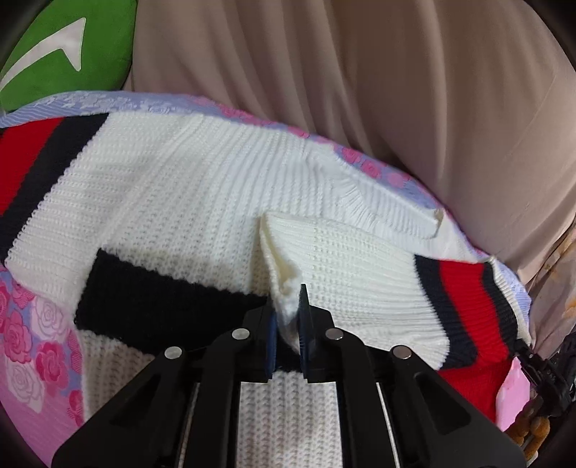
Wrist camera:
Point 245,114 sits 29 cm from the camera.
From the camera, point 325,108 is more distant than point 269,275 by 16 cm.
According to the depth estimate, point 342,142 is 33 cm from the camera.
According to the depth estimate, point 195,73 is 24 cm from the camera.
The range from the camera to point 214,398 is 5 cm.
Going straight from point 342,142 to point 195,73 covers 26 cm.
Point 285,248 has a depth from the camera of 13 cm.
